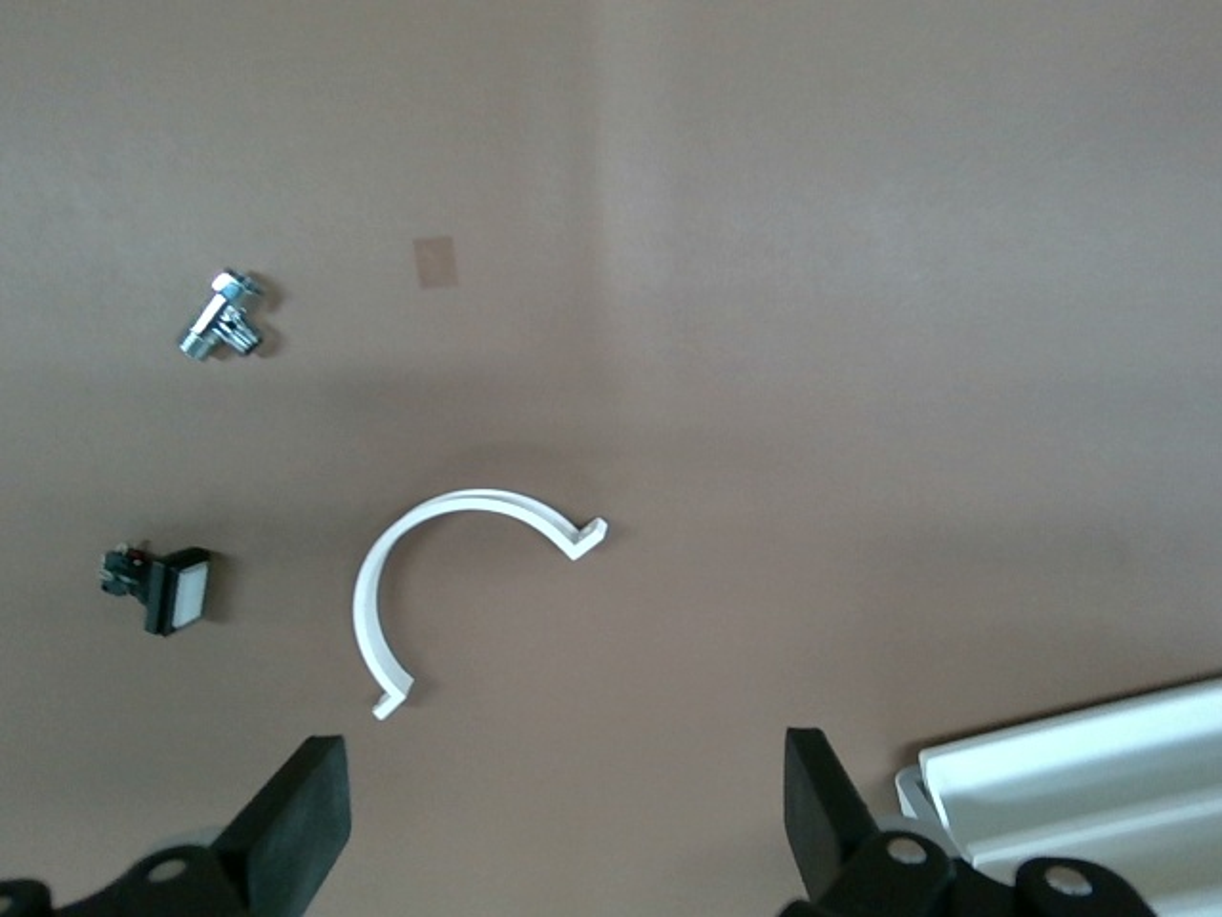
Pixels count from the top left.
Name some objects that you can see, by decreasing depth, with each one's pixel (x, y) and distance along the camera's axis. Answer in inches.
white plastic tray: [1133, 788]; 19.6 in
white curved plastic part: [396, 681]; 19.3 in
black plastic part: [161, 597]; 17.9 in
silver metal pipe fitting: [224, 319]; 17.3 in

